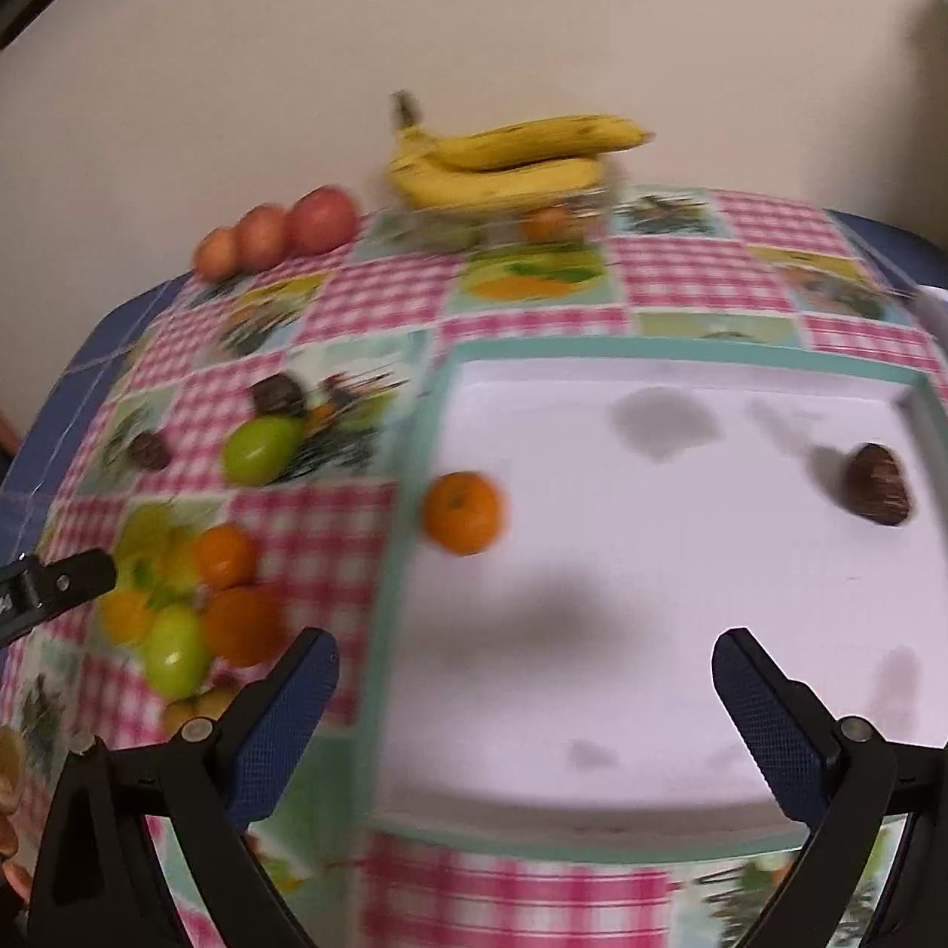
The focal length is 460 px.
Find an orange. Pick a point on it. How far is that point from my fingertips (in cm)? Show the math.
Where the fingertips would meet: pixel (526, 629), depth ≈ 12.9 cm
Orange: pixel (463, 509), depth ≈ 18.5 cm
Forward = object depth - fingertip depth = 18.5 - 12.9 = 5.6 cm
Right of the fingertips ≈ -2.5 cm
Down from the fingertips ≈ -3.3 cm
Total distance = sqrt(forward^2 + right^2 + down^2) = sqrt(5.6^2 + (-2.5)^2 + (-3.3)^2) = 7.0 cm
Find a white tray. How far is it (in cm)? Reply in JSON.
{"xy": [543, 710], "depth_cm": 16.8}
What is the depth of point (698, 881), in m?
0.123
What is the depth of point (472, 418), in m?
0.245
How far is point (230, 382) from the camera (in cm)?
30.3
